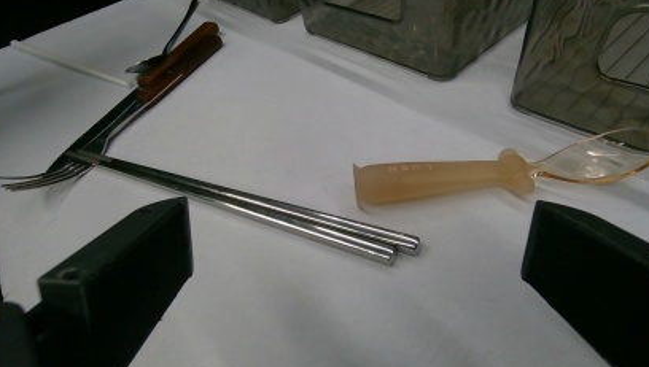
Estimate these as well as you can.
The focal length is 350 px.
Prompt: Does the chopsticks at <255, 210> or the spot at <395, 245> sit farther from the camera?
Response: The chopsticks at <255, 210>

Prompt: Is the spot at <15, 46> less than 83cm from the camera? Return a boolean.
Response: True

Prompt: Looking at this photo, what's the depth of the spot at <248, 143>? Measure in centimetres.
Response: 21.7cm

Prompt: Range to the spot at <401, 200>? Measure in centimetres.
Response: 16.7cm

